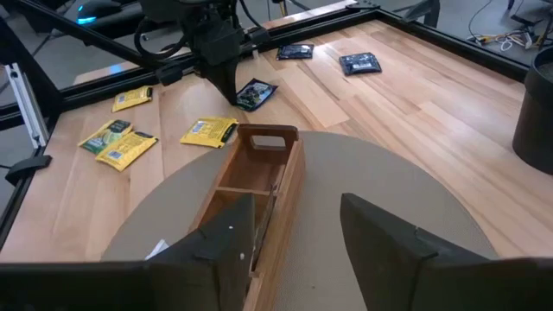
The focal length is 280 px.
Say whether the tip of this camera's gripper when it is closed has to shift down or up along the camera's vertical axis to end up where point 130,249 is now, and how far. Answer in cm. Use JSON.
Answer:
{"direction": "down", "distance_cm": 8.0}

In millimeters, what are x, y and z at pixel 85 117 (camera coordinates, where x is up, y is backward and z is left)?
(77, -530, 359)

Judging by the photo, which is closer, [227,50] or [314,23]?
[227,50]

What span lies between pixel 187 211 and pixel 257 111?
205mm

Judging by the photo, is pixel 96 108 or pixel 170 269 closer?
pixel 170 269

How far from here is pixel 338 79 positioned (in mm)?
492

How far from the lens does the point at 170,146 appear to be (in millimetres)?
422

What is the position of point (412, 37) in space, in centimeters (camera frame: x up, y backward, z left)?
(24.2, -56.3, -28.1)

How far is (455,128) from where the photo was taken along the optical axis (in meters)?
0.360

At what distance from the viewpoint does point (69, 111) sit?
559 millimetres

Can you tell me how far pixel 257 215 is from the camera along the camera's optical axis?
286mm

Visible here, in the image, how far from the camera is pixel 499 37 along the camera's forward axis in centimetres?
222.1

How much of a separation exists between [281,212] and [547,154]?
276mm

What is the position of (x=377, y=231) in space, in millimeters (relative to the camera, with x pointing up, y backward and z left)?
(-21, -78, -29)

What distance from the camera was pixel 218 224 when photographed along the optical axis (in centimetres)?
7.6

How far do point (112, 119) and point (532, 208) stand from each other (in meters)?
0.603

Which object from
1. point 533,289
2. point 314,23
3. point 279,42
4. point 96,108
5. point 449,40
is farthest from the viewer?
point 314,23

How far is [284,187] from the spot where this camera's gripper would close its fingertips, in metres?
0.159

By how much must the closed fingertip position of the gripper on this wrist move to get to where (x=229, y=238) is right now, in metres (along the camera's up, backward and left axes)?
(-0.001, 0.041, 0.021)

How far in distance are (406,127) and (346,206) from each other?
1.047 ft

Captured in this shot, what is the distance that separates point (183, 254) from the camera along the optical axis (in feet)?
0.197

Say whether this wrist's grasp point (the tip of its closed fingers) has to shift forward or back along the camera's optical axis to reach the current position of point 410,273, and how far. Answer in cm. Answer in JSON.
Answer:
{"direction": "back", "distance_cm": 4.6}

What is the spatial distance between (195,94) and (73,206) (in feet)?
0.891

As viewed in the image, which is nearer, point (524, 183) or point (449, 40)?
point (524, 183)

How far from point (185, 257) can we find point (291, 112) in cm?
39.4

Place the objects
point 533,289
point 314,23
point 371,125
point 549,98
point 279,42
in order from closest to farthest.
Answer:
point 533,289 → point 549,98 → point 371,125 → point 279,42 → point 314,23

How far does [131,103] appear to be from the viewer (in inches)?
20.98
